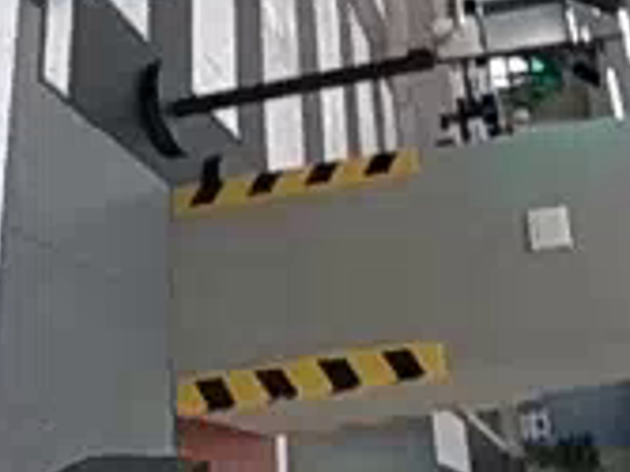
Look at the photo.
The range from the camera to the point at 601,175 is 2.32 meters.
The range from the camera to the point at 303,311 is 2.48 meters.
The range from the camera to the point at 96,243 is 2.30 meters.
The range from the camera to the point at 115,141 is 2.49 meters.
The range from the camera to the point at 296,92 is 2.74 meters.
